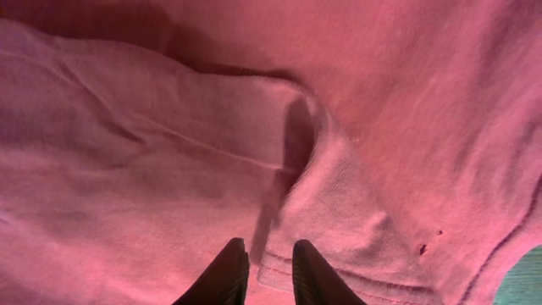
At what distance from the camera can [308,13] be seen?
0.330 ft

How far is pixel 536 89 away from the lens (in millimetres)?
105

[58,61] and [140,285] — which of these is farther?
[140,285]

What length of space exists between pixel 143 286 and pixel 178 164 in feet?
0.205

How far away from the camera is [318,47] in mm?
103

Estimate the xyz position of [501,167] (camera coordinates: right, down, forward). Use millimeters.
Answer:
(96, 6, 112)

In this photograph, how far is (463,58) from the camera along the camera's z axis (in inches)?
4.05

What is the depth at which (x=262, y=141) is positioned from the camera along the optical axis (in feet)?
0.364

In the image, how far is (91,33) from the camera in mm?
103

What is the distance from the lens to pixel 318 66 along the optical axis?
10.5 centimetres

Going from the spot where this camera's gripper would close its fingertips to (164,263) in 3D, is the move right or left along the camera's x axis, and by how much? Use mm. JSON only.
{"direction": "left", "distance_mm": 47}

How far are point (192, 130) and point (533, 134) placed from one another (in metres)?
0.136

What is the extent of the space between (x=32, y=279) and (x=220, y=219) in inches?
3.70

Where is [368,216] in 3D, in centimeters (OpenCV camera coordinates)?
(4.2, 2.7, 11.6)

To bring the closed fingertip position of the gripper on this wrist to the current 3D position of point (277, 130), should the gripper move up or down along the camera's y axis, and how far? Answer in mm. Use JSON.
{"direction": "up", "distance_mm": 43}

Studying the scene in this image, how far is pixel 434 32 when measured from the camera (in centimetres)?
10.1

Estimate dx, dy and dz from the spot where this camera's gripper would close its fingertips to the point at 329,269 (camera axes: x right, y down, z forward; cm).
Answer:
(1.6, -0.5, -2.6)

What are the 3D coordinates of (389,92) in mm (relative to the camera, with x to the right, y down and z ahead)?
(47, -23, 106)

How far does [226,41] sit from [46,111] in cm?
7.8

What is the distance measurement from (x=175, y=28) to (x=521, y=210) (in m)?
0.160

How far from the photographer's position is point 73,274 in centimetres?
12.6

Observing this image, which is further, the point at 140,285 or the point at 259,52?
the point at 140,285

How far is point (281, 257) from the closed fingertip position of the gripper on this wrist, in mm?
29

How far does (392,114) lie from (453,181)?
0.040 metres
